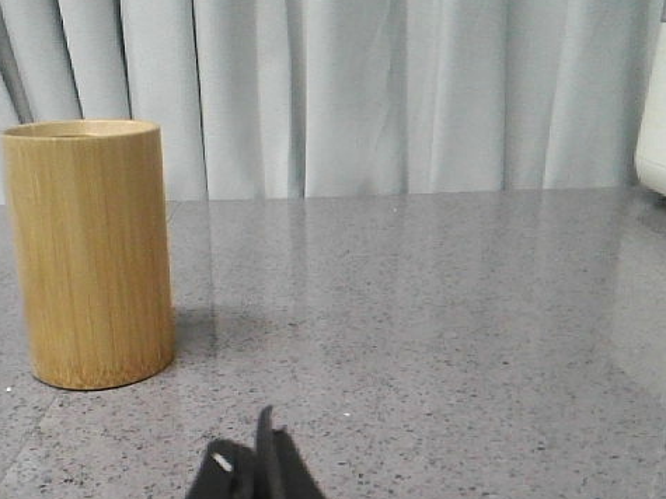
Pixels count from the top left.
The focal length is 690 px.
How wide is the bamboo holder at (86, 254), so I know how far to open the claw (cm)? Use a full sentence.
The width across the bamboo holder at (86, 254) works out to 7.7 centimeters.
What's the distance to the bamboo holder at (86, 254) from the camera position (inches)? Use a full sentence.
The bamboo holder at (86, 254) appears at a camera distance of 13.2 inches.
